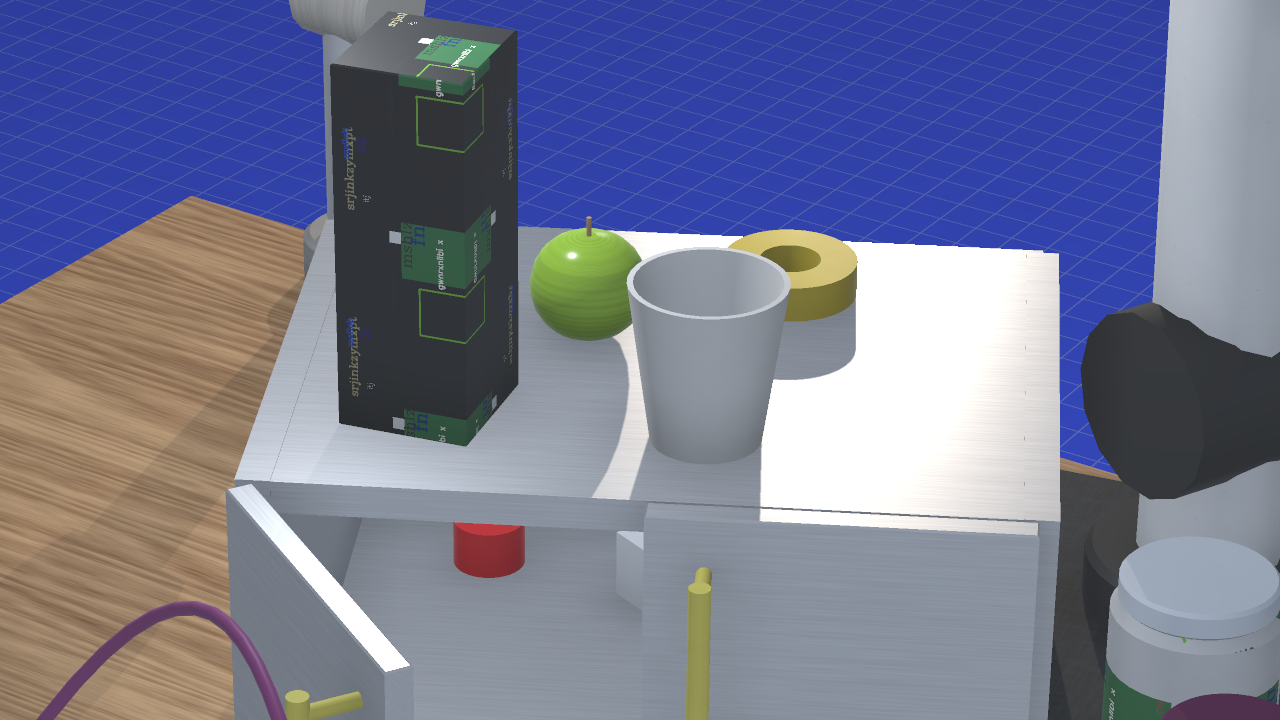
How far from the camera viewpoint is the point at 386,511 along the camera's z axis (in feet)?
6.65

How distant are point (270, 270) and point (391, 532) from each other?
1.233 ft

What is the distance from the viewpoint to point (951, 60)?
203.77 inches

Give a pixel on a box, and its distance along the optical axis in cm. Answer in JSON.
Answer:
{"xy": [426, 226], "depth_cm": 200.8}

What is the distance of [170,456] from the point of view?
96.63 inches

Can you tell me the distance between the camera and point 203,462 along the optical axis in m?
2.45

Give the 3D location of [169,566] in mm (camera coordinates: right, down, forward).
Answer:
(-261, 114, 2342)

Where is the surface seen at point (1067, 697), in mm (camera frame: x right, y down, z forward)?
(225, 178, 2229)

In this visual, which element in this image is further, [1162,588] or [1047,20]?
[1047,20]

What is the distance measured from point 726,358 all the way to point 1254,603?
30.6 centimetres

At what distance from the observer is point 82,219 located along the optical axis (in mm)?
4750

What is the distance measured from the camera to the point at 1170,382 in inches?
86.74

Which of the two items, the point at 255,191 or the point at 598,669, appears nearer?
the point at 598,669

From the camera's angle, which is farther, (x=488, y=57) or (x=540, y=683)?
(x=540, y=683)

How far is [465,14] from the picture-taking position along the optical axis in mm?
5289

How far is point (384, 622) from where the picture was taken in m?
2.26

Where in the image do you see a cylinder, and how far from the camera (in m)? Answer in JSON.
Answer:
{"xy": [488, 549], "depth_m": 2.292}

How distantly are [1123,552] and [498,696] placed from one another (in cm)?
35.8

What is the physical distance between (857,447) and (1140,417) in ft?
0.77
